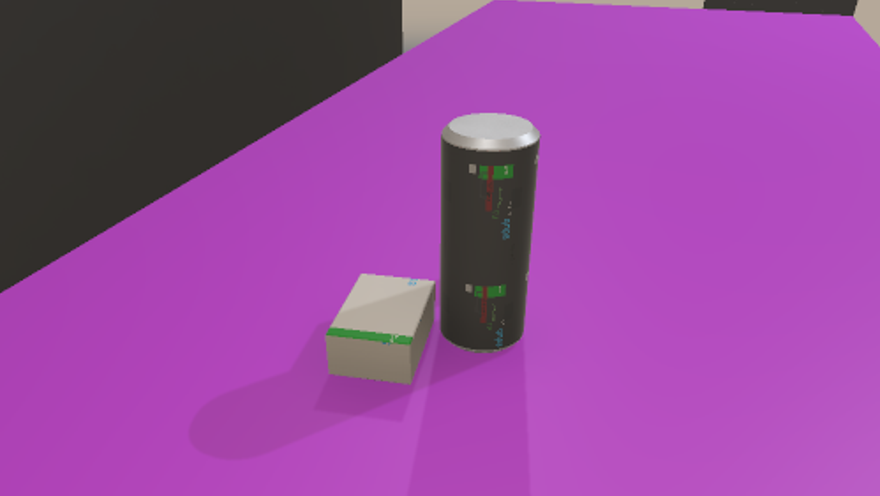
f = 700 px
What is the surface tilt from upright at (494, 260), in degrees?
0°.
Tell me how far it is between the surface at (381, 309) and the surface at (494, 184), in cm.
10.3 cm.
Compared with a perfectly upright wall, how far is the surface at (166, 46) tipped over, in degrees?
0°.
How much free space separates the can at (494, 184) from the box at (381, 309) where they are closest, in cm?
0.6 cm.
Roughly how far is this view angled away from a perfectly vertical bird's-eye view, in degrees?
63°.
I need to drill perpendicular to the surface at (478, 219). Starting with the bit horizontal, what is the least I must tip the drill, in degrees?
0°.
